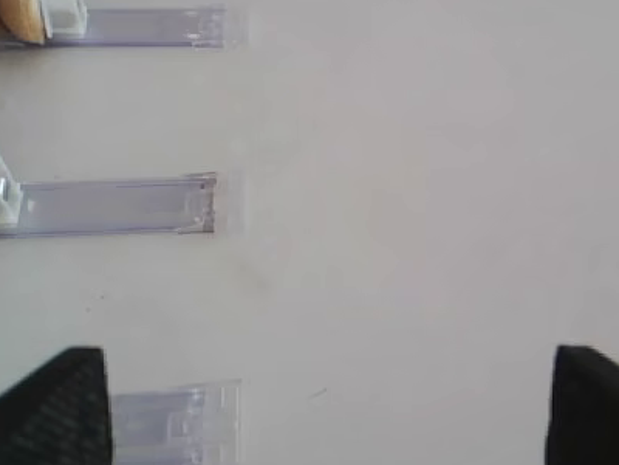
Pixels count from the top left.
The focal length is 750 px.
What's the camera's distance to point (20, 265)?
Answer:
15.0 inches
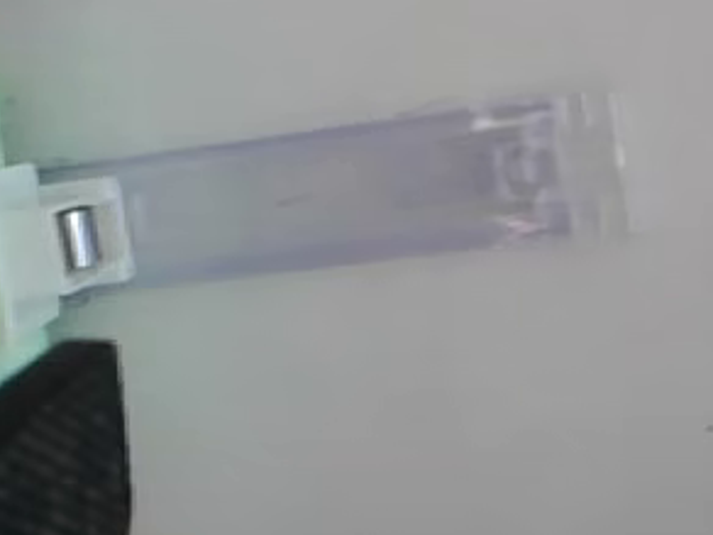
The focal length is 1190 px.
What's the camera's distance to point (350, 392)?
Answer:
11.9 inches
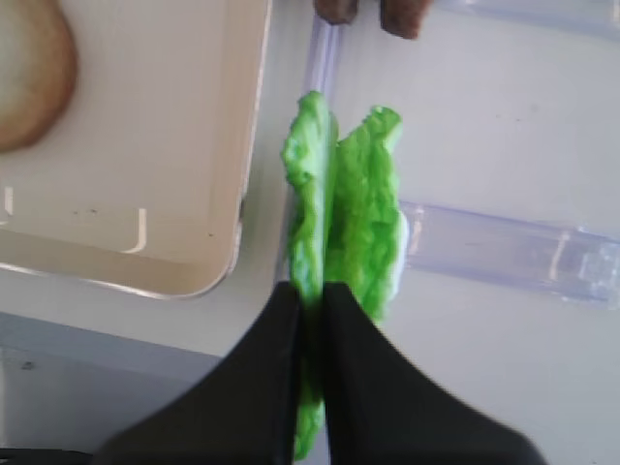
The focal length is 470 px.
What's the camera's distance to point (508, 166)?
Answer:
9.1 inches
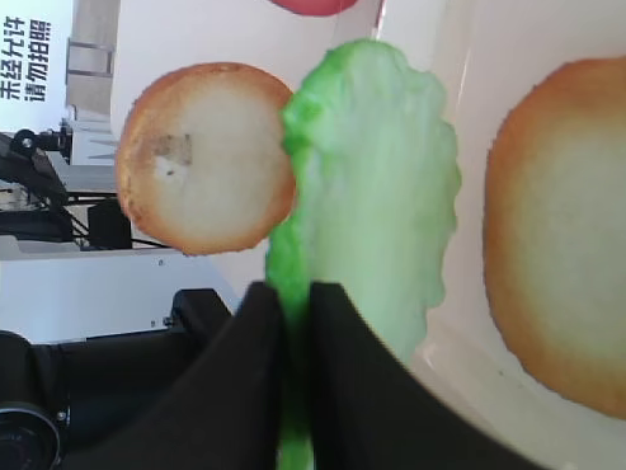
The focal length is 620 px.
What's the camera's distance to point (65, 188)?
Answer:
43.2 inches
